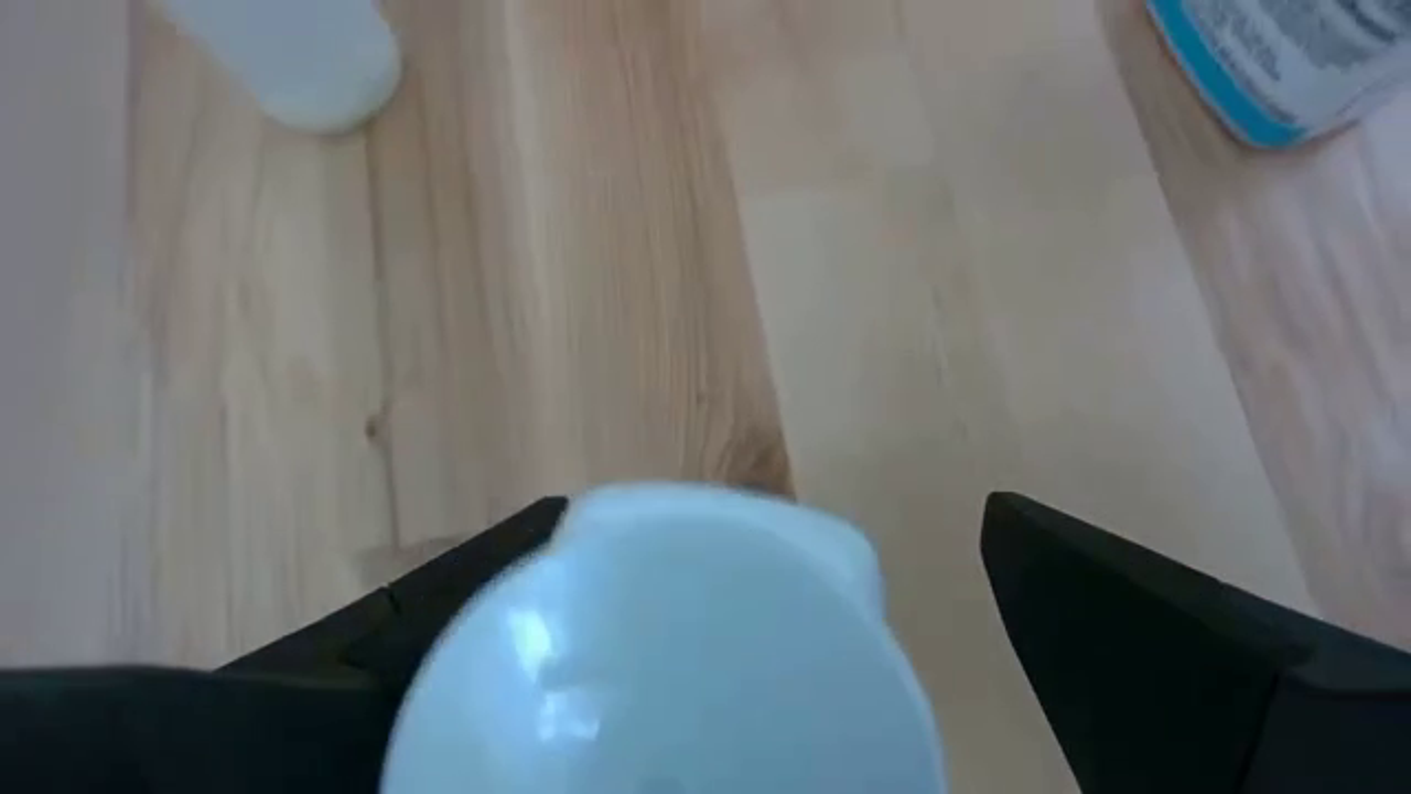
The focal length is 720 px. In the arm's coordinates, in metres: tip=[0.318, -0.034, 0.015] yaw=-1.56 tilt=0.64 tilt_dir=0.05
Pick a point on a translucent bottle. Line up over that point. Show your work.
Translucent bottle: at (1290, 62)
Where the gripper would land: (772, 545)
Offset right in the picture ≈ 0.098 m
Offset up in the picture ≈ 0.085 m
Picture right, in the arm's axes = (cos(yaw), sin(yaw)) = (cos(-1.56), sin(-1.56)) = (0.011, -1.000)
Picture up, in the arm's axes = (-sin(yaw), cos(yaw)) = (1.000, 0.011)
Move = offset right × picture right + offset up × picture up = 0.098 × (0.011, -1.000) + 0.085 × (1.000, 0.011) = (0.086, -0.097) m
Target = tip + move = (0.318, -0.034) + (0.086, -0.097) = (0.404, -0.131) m
Distance to move = √(0.086² + (-0.097)²) = 0.130 m
Lined up to begin with (within 0.02 m)? 0.130 ≥ 0.02, so no
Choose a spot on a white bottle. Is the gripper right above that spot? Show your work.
White bottle: at (305, 51)
Where the gripper would land: (772, 545)
Offset right in the picture ≈ -0.086 m
Offset up in the picture ≈ 0.087 m
Picture right, in the arm's axes = (cos(yaw), sin(yaw)) = (cos(-1.56), sin(-1.56)) = (0.011, -1.000)
Picture up, in the arm's axes = (-sin(yaw), cos(yaw)) = (1.000, 0.011)
Move = offset right × picture right + offset up × picture up = -0.086 × (0.011, -1.000) + 0.087 × (1.000, 0.011) = (0.086, 0.087) m
Target = tip + move = (0.318, -0.034) + (0.086, 0.087) = (0.404, 0.053) m
Distance to move = √(0.086² + 0.087²) = 0.122 m
Lined up (within 0.02 m)? 0.122 ≥ 0.02, so no
